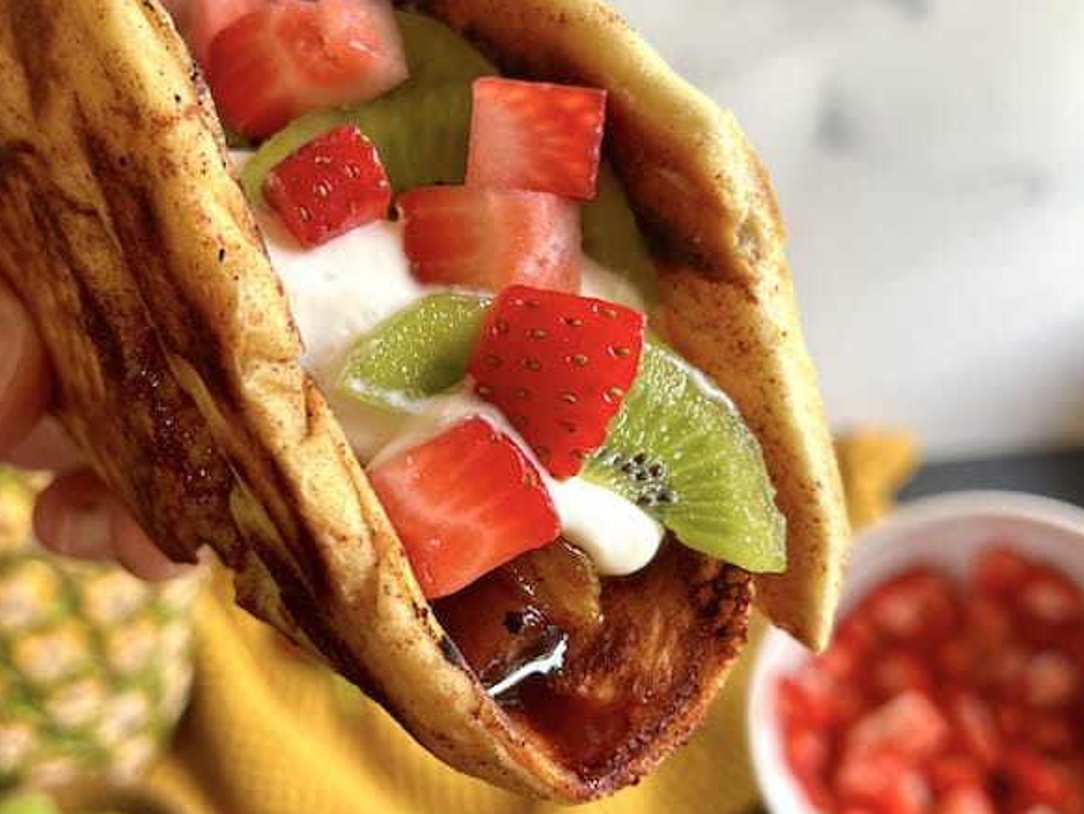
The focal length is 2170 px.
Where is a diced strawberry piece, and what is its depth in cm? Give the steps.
Position in the image: (303, 60)
Endpoints: (209, 86), (398, 32)
Size in pixels = sqrt((398 - 209)^2 + (86 - 32)^2) = 197 px
Physical size ≈ 2.1 cm
Depth = focal length * physical size / size in pixels = 2170 * 2.1 / 197 = 23.1 cm
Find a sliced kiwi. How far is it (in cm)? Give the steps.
Position in the image: (400, 112)
Endpoints: (247, 191), (491, 68)
Size in pixels = sqrt((491 - 247)^2 + (191 - 68)^2) = 273 px
Physical size ≈ 3.0 cm
Depth = focal length * physical size / size in pixels = 2170 * 3.0 / 273 = 23.8 cm
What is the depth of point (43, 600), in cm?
35.5
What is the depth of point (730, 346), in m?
0.220
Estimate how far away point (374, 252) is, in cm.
22.9
